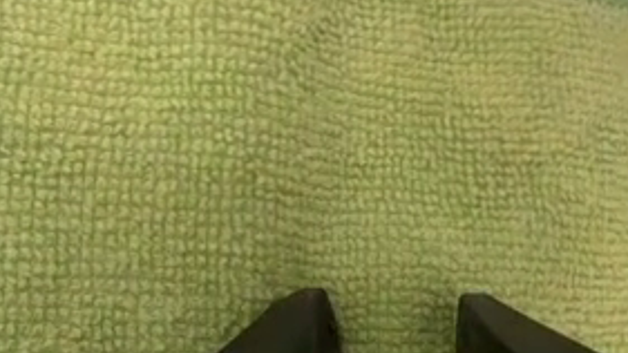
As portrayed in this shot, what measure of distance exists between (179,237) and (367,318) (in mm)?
29

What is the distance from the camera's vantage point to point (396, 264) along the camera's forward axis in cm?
10.7

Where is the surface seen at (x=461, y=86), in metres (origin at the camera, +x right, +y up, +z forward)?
(0.023, 0.014, 0.116)

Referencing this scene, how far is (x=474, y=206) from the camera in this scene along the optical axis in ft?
0.368

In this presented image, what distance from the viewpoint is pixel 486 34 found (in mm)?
119

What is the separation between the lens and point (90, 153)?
0.099m

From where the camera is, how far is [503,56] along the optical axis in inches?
4.68

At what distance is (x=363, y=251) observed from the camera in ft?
0.348

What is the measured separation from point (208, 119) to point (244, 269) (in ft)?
0.071

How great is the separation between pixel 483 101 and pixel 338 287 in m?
0.038

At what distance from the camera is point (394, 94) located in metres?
0.113

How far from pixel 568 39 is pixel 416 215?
42 millimetres

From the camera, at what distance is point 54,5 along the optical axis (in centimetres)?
10.3

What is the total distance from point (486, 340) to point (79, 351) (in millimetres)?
52

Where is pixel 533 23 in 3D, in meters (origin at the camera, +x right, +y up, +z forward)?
(0.036, 0.025, 0.121)

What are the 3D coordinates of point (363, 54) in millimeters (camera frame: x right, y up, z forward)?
(8, 19, 113)

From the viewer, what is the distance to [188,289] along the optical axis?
98 millimetres
